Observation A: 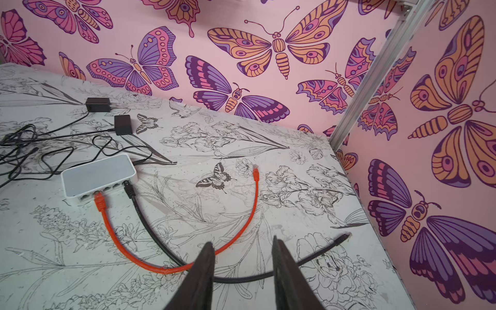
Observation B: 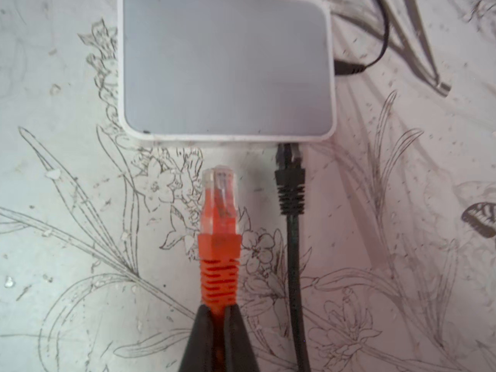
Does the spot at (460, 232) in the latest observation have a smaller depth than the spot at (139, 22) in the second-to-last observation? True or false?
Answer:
True.
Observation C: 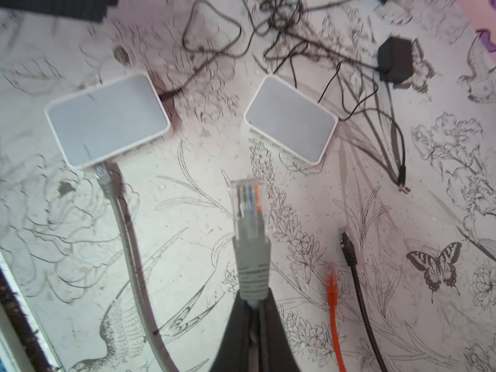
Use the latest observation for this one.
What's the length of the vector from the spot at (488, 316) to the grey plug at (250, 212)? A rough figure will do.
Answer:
422 mm.
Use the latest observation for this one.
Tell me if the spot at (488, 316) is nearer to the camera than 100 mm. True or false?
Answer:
False.
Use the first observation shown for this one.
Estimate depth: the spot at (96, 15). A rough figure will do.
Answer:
507 mm.
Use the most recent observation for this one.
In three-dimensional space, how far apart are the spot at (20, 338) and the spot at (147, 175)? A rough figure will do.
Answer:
184 mm.
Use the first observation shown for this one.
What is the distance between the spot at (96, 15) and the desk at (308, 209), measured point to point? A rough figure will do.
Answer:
764 mm.
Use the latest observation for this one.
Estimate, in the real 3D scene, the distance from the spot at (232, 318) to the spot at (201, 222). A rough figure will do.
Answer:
170 mm.
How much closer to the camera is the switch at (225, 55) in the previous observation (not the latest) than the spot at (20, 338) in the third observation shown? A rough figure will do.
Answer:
91 mm.
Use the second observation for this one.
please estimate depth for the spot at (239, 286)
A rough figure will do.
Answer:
139 mm.
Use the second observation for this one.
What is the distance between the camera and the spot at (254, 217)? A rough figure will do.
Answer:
142 mm.
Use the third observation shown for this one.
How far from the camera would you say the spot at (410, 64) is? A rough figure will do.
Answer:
278 mm.
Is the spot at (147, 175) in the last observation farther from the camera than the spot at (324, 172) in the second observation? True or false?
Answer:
True.
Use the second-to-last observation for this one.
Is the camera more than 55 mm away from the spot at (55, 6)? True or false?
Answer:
True.
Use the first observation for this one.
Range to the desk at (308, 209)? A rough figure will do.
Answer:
389 mm.
